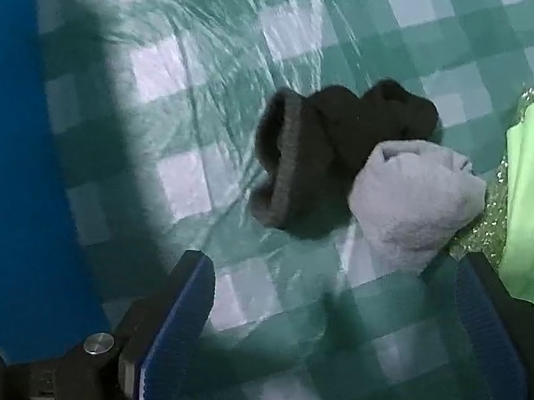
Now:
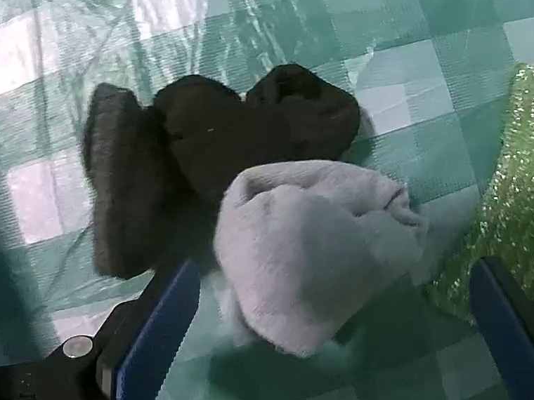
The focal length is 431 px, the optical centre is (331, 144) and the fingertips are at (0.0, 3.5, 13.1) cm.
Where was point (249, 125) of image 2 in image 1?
[375, 117]
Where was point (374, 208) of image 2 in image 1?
[455, 170]
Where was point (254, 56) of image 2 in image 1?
[359, 75]
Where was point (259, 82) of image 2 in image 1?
[368, 91]
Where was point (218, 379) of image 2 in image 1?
[331, 319]
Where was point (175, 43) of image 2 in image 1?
[300, 65]
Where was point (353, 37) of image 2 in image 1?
[424, 61]
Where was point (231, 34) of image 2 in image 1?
[341, 59]
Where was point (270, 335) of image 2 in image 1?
[394, 259]
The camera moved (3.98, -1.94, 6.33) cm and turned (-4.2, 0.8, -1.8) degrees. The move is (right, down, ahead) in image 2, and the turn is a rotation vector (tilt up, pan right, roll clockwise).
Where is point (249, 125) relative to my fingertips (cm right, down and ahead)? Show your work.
Match in image 1: (375, 117)
Lens distortion: small
Corrected for the turn = (375, 117) rotated by (4.2, -0.8, 1.8) degrees = (371, 86)
Shift in x = 371 - 249 = 122 px
Pixels from centre = 371 - 331 = 40 px
Depth = (focal length * move right - pixels from centre * move ahead) / shift = (431 * 3.98 - 40 * 6.33) / 122 = (1715.38 - 253.2) / 122 = 1462.18 / 122 = 12.0 cm
Right of the camera = (x - centre x) * depth / focal length = (249 - 331) * 12.0 / 431 = -2.3 cm
Down from the camera = (y - centre y) * depth / focal length = (125 - 144) * 12.0 / 431 = -0.5 cm
Offset = (right, down, depth) - fingertips = (-2.3, -0.5, 12.0) - (0.0, 3.5, 13.1) = (-2.3, -4.0, -1.1) cm
Would closing now pinch that exact spot? no
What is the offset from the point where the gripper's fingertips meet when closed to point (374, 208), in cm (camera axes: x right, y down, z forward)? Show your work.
Match in image 1: (455, 170)
Lens distortion: small
Corrected for the turn = (455, 170) rotated by (4.2, -0.8, 1.8) degrees = (448, 142)
Shift in x = 448 - 374 = 74 px
Pixels from centre = 448 - 331 = 117 px
Depth = (focal length * move right - pixels from centre * move ahead) / shift = (431 * 3.98 - 117 * 6.33) / 74 = (1715.38 - 740.61) / 74 = 974.77 / 74 = 13.2 cm
Right of the camera = (x - centre x) * depth / focal length = (374 - 331) * 13.2 / 431 = 1.3 cm
Down from the camera = (y - centre y) * depth / focal length = (208 - 144) * 13.2 / 431 = 2.0 cm
Offset = (right, down, depth) - fingertips = (1.3, 2.0, 13.2) - (0.0, 3.5, 13.1) = (1.3, -1.5, 0.1) cm
Would closing now pinch that exact spot? maybe
